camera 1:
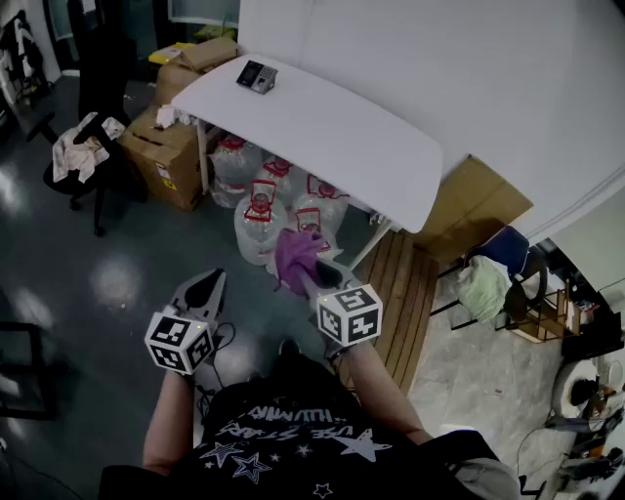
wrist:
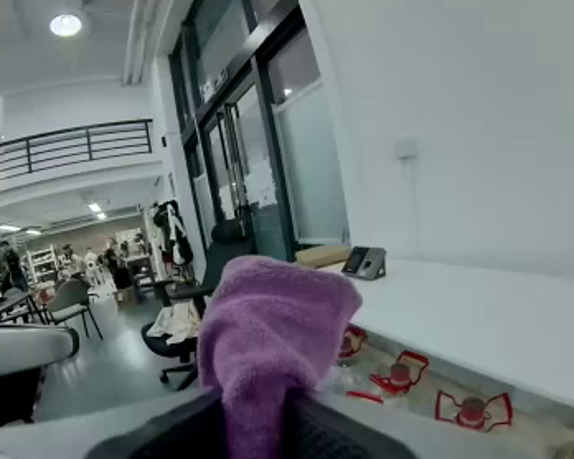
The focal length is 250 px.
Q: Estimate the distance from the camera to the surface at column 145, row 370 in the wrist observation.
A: 163 cm from the camera.
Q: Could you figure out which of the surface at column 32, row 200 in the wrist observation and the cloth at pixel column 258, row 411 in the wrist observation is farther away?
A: The surface at column 32, row 200 in the wrist observation is further away.
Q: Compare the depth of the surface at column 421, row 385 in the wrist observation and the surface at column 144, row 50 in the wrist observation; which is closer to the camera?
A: It's the surface at column 421, row 385 in the wrist observation.
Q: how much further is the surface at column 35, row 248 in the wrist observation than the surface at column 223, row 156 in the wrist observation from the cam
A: Roughly 79 cm farther from the camera.
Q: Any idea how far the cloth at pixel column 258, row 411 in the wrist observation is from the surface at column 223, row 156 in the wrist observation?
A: The distance is about 321 cm.
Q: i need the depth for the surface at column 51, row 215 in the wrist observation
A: About 404 cm from the camera.
